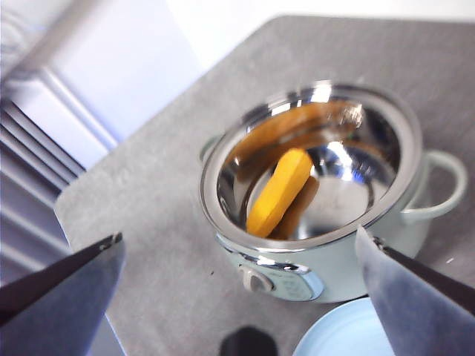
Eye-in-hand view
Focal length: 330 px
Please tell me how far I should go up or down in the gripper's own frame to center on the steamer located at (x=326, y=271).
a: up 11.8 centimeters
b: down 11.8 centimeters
b
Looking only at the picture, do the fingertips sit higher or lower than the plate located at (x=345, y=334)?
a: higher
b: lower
a
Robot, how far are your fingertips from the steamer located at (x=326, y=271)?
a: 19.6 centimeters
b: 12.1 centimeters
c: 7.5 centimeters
a
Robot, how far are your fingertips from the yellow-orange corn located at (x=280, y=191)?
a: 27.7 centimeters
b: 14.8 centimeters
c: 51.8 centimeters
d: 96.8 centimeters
a
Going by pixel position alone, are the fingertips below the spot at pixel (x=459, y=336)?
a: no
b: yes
a
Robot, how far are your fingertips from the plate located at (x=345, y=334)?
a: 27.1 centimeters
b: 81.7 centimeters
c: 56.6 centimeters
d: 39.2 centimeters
a
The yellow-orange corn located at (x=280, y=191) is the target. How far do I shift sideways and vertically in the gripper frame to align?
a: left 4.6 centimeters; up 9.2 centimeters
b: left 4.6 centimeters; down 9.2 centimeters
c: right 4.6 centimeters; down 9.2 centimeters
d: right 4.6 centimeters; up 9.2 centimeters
c
